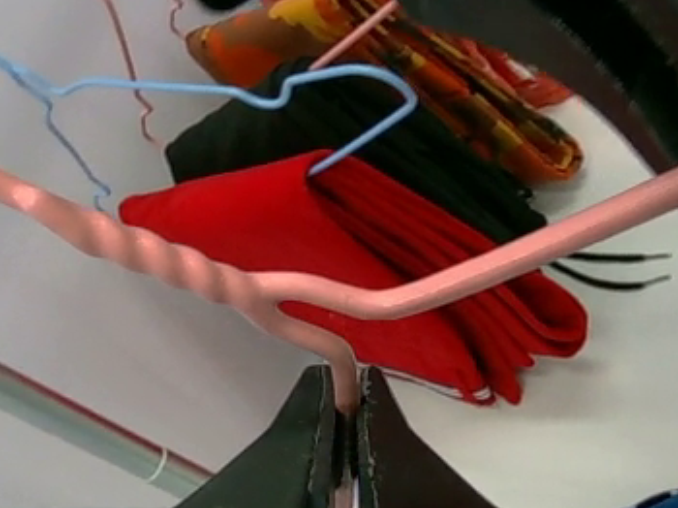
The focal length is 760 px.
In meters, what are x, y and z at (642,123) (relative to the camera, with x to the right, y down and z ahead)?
(0.038, -0.016, 0.096)

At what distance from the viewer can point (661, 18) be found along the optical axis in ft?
0.248

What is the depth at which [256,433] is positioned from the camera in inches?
29.64

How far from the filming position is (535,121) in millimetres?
617

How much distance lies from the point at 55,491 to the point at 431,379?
32.3 centimetres

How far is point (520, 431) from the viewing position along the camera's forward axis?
58.2 cm

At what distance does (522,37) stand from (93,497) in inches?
24.23

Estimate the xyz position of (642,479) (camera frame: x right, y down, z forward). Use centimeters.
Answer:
(20.3, 15.1, 49.8)

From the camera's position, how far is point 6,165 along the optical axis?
2.047 feet

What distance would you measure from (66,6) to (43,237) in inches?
8.29

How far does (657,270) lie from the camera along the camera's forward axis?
562mm

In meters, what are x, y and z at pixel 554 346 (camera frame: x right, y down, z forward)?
(0.145, 0.062, 0.507)

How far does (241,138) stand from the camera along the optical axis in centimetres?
53.0

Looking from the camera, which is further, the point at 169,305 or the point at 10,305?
the point at 169,305

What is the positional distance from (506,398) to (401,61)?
0.270 meters

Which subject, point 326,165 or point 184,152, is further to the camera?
point 184,152

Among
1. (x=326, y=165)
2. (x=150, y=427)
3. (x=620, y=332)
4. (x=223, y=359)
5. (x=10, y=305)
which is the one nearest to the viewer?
(x=326, y=165)

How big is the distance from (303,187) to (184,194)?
14.9 cm

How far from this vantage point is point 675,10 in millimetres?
72

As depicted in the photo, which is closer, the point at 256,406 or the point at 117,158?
the point at 117,158

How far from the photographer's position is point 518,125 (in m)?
0.614

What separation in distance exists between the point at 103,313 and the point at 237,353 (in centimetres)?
14.6

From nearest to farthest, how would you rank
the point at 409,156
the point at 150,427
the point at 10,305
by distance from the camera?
1. the point at 409,156
2. the point at 10,305
3. the point at 150,427
